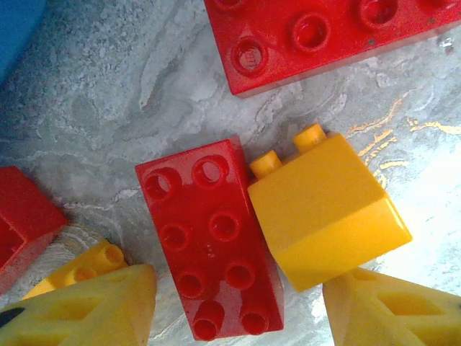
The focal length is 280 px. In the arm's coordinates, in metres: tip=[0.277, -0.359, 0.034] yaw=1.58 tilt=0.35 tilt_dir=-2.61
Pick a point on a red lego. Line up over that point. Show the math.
Red lego: pixel (223, 268)
Where the gripper would land: (238, 279)
Error right in the picture ≈ -0.004 m
Error up in the picture ≈ 0.005 m
Picture right, in the arm's axes = (cos(yaw), sin(yaw)) = (cos(1.58), sin(1.58)) = (-0.009, 1.000)
Picture up, in the arm's axes = (-sin(yaw), cos(yaw)) = (-1.000, -0.009)
Move = error right * picture right + error up * picture up = -0.004 * (-0.009, 1.000) + 0.005 * (-1.000, -0.009) = (-0.005, -0.004) m
Goal = tip + move = (0.277, -0.359) + (-0.005, -0.004) = (0.272, -0.363) m
Distance to move = sqrt((-0.005)^2 + (-0.004)^2) = 0.006 m
Lined up before the move (within 0.02 m)? 0.006 < 0.02, so yes
